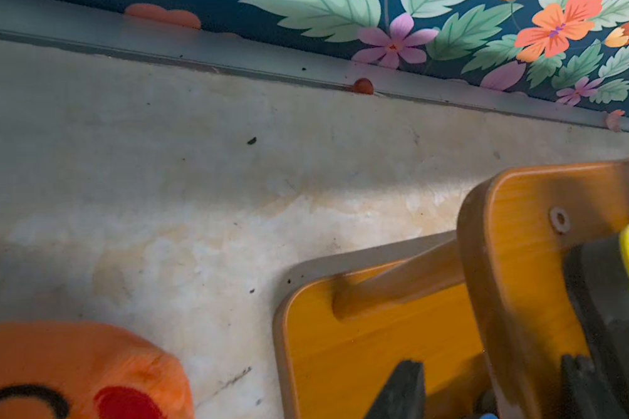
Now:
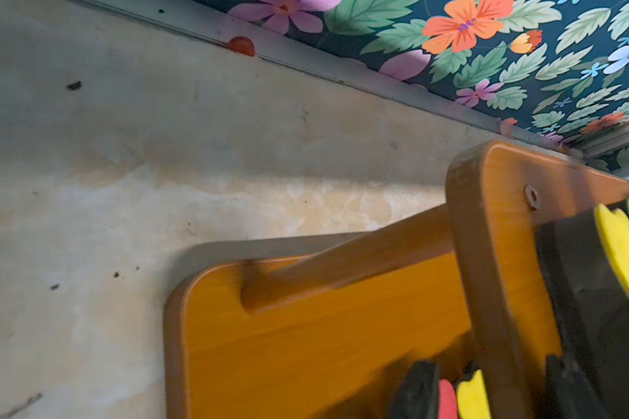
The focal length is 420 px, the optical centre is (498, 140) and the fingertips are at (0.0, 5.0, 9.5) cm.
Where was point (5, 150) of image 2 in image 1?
[215, 194]
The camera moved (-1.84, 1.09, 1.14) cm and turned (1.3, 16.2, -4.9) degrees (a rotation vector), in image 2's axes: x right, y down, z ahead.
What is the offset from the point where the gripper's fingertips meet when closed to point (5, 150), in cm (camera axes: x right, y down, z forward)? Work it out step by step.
Same point in image 1: (215, 194)
Lens distortion: small, but non-square pixels can throw off triangulation
Depth by eye ≈ 14.1 cm
Right of the camera = (x − centre x) × depth ÷ focal length = (5 − 498) × 14.1 ÷ 420 = -16.6 cm
Down from the camera = (y − centre y) × depth ÷ focal length = (150 − 140) × 14.1 ÷ 420 = 0.3 cm
Offset = (right, down, depth) − fingertips = (-16.6, 0.3, 14.1) − (0.0, 5.0, 9.5) = (-16.6, -4.7, 4.6) cm
Between the fingers? no
